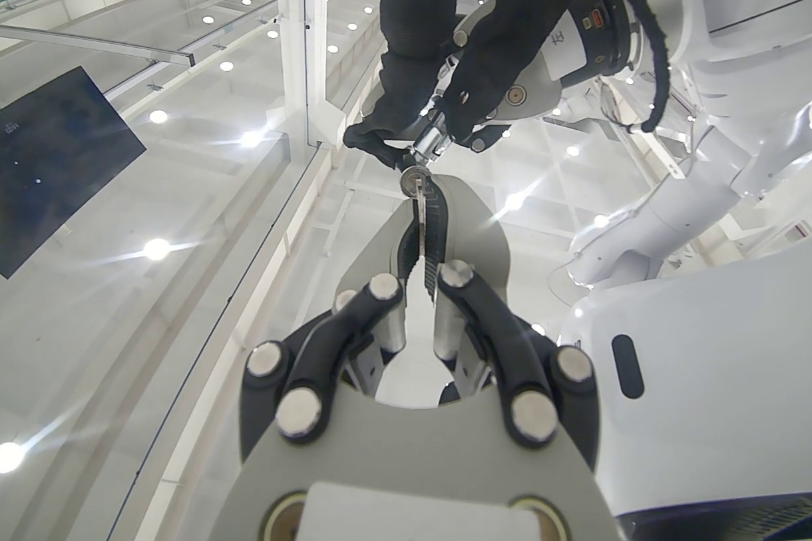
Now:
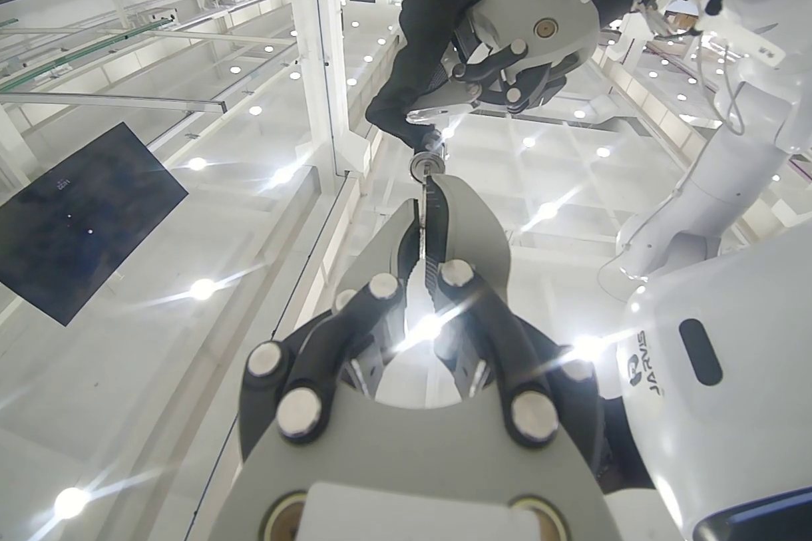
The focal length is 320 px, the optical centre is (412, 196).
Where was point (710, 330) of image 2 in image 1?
[639, 348]
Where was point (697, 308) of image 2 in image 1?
[631, 326]
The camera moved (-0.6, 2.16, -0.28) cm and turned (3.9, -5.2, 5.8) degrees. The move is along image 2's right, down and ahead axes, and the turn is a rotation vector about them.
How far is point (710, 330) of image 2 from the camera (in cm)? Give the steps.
In image 1: (639, 348)
Lens distortion: too large to triangulate
Depth ≈ 27.7 cm
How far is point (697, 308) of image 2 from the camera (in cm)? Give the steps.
In image 1: (631, 326)
Lens distortion: too large to triangulate
Depth ≈ 30.1 cm
